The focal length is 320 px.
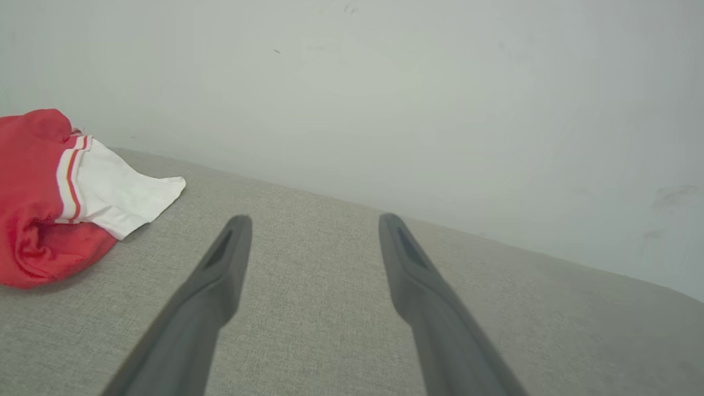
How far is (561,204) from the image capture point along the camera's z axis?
70.4cm

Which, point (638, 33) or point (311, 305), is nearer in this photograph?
point (311, 305)

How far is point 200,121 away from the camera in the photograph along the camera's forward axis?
2.044 feet

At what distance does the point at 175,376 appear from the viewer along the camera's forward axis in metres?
0.06

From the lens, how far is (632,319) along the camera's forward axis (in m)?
0.42

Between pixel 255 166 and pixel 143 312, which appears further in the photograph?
pixel 255 166

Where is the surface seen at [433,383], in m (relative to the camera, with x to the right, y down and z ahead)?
(0.017, 0.038, 0.066)

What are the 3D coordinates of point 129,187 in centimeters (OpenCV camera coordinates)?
(-24.9, -1.2, 33.8)

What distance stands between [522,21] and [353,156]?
1.200 feet

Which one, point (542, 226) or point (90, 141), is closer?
point (90, 141)

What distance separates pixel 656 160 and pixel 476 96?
395 mm

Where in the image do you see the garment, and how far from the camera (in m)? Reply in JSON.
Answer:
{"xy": [5, 199], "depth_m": 0.224}

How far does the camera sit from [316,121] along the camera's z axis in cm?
62.2

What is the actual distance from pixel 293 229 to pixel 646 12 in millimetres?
676

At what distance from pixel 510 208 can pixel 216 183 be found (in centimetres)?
59.3

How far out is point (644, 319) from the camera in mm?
431

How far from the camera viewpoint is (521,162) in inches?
26.04

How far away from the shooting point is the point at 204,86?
23.31 inches
